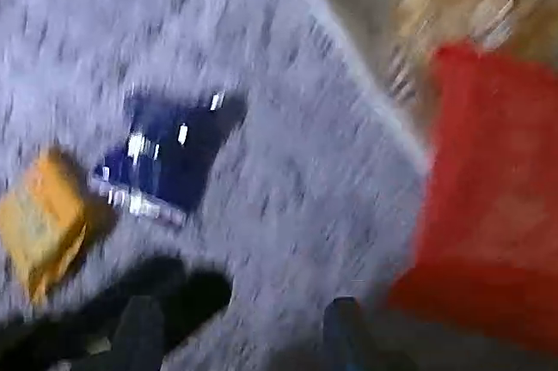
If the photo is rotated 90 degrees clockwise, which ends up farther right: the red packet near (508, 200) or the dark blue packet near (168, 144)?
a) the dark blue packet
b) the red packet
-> a)
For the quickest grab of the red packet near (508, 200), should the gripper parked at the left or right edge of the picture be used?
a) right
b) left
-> a)
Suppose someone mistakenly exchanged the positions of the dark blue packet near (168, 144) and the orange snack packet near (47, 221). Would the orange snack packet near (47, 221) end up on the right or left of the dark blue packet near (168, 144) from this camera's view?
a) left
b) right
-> b)
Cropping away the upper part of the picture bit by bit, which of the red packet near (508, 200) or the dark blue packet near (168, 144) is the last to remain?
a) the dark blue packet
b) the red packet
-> b)
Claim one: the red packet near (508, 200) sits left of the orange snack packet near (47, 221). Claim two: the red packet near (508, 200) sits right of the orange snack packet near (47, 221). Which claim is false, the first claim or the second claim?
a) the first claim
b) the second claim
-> a)
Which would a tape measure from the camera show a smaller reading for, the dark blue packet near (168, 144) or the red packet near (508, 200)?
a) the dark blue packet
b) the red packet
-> b)
